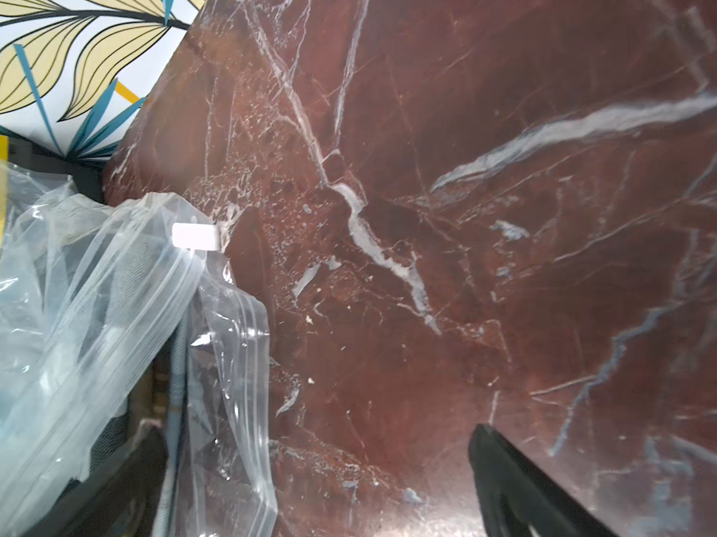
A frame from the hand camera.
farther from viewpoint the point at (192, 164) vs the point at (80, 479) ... the point at (192, 164)
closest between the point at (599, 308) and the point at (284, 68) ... the point at (599, 308)
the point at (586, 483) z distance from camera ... 0.146 metres
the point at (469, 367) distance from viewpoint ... 0.172 metres
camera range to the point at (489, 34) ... 0.172 metres
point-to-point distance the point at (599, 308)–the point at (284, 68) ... 0.261 metres
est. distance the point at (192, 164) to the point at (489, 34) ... 0.307 metres
